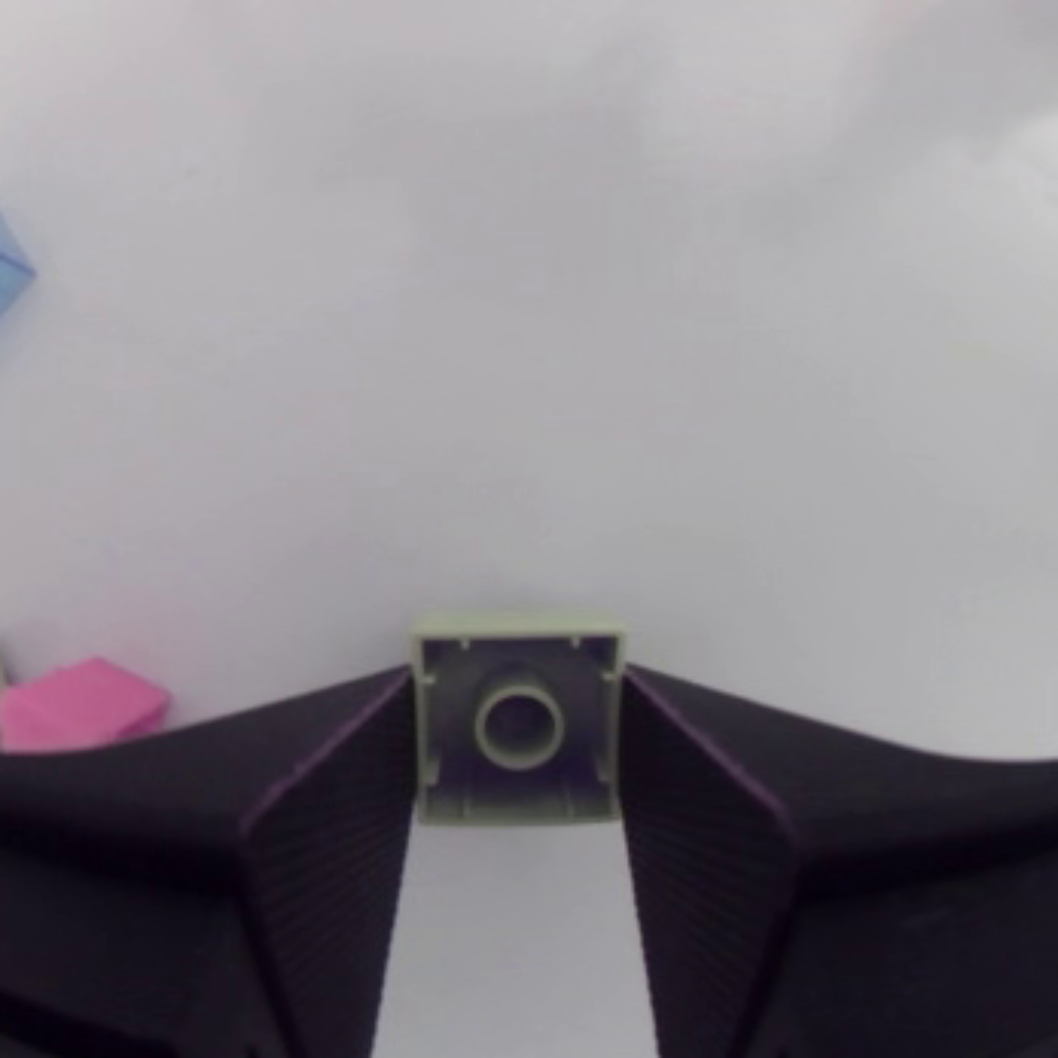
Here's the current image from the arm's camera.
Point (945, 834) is 92 millimetres above the table.
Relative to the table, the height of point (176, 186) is 0 millimetres.
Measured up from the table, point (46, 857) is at 86 millimetres.
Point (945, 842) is 91 millimetres above the table.
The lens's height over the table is 126 millimetres.
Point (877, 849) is 91 millimetres above the table.
